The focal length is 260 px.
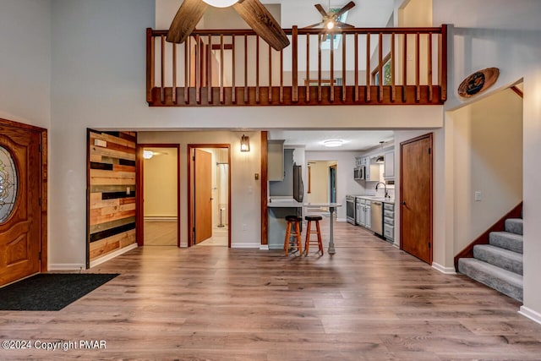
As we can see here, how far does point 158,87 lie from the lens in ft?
12.3

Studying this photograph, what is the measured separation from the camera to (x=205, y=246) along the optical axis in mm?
5199

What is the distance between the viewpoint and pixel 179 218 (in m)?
5.26

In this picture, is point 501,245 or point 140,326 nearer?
point 140,326

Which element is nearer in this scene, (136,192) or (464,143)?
(464,143)

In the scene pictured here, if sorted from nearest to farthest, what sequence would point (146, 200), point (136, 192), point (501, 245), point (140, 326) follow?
point (140, 326) → point (501, 245) → point (136, 192) → point (146, 200)

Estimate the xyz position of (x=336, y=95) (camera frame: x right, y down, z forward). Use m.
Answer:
(0.92, -1.18, 3.69)

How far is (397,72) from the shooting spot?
5.14m

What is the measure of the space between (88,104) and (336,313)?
13.7ft

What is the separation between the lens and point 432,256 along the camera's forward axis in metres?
3.95

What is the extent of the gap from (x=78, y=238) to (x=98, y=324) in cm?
197

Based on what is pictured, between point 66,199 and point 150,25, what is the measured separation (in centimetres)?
278

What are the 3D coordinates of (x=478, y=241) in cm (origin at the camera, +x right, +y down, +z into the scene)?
(289, 84, 366)

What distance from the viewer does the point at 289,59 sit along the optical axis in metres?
7.65

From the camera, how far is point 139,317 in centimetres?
247

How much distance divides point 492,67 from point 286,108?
2.35m

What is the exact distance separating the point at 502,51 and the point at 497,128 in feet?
4.24

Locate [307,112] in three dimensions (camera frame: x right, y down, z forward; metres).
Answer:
(0.52, -0.96, 3.71)

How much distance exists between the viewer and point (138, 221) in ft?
17.3

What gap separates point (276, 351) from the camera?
6.53 ft

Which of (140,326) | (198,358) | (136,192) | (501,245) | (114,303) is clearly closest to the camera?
(198,358)

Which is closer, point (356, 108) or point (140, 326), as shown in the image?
point (140, 326)

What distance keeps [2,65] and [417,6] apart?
631 centimetres
